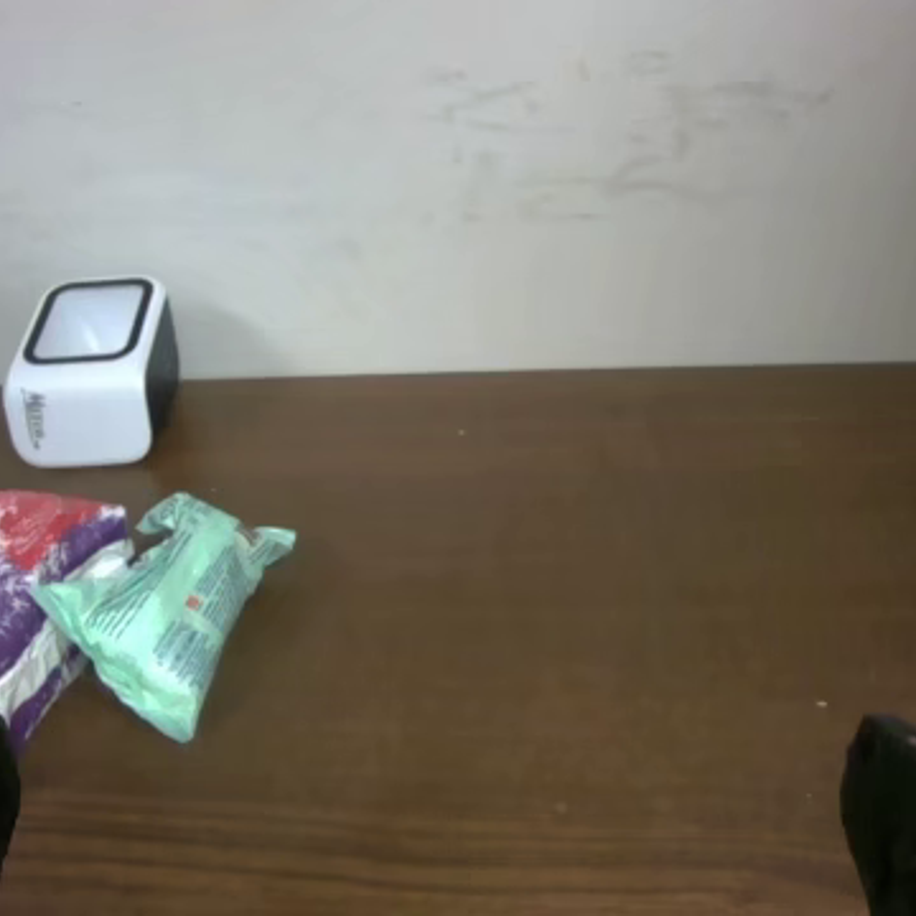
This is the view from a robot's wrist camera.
The green packet at (148, 619) sits 33.0 centimeters from the camera.
The off-center distance of the green packet at (148, 619) from the gripper centerline is 11.0 centimeters left.
